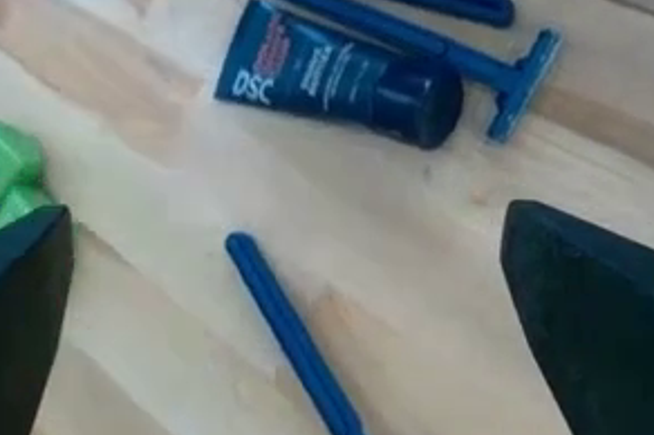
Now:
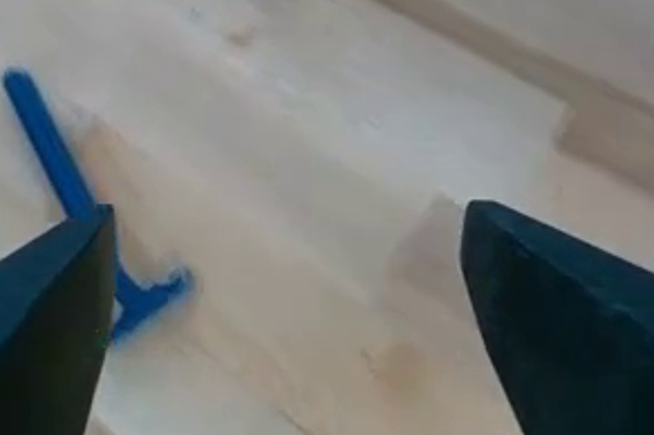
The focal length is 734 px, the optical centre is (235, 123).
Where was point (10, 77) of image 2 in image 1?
[231, 239]
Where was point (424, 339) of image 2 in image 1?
out of view
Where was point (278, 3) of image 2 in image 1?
[521, 162]
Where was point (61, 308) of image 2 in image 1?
on the gripper
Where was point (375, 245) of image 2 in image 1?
out of view
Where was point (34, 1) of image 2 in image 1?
[250, 159]
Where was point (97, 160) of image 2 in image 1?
[331, 327]
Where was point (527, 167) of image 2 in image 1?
out of view
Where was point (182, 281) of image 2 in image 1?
out of view
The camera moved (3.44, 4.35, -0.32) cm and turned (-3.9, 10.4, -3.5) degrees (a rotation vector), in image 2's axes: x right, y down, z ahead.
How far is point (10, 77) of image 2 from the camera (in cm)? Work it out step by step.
Same point in image 1: (231, 239)
Lens distortion: small
Corrected for the turn = (231, 239) rotated by (3.9, -10.4, 3.5) degrees = (91, 185)
Parallax in y = 185 - 77 = 108 px
Pixels from centre = 185 - 123 = 62 px
Depth = (focal length · move down - pixels from centre · move ahead) / parallax = (734 · 4.35 - 62 · (-0.32)) / 108 = (3192.9 - (-19.84)) / 108 = 3212.74 / 108 = 29.7 cm
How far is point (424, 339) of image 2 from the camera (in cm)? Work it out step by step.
Same point in image 1: out of view, so can't triangulate
Depth by eye ≈ 22.9 cm
